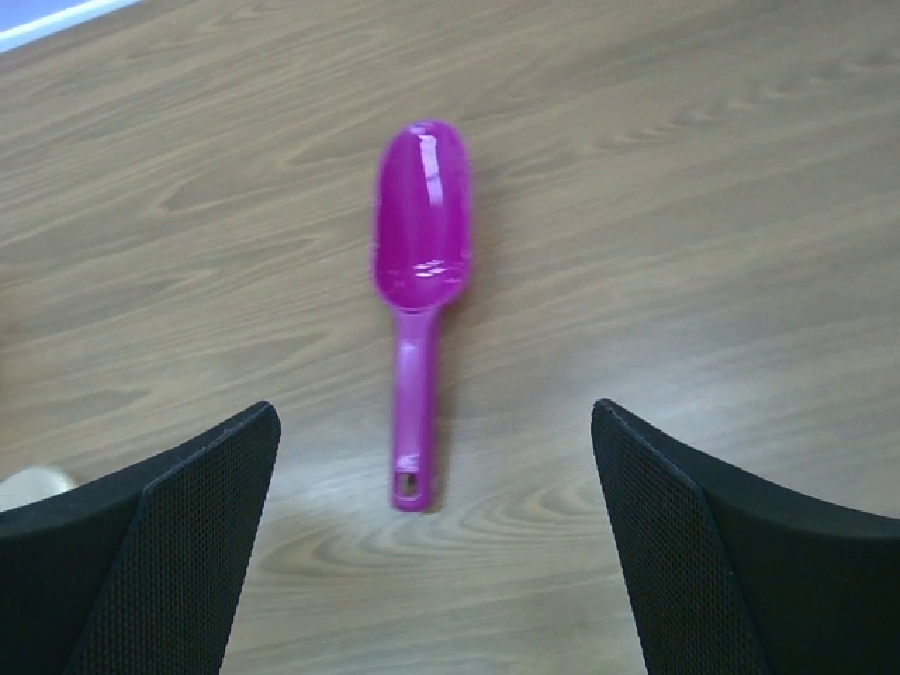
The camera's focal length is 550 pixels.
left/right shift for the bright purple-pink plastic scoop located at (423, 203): Left by 0.4 inches
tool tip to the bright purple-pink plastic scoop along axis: 7.9 inches
